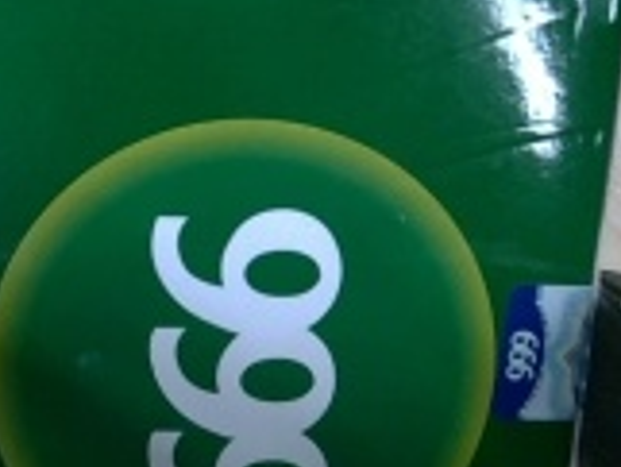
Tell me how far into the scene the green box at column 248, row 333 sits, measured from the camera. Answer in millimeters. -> 83
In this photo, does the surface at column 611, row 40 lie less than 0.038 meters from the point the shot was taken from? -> No
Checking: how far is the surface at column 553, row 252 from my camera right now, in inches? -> 3.4
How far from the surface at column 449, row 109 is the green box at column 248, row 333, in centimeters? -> 2.8
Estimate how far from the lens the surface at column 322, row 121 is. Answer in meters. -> 0.080
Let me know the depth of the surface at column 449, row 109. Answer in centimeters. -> 8.2
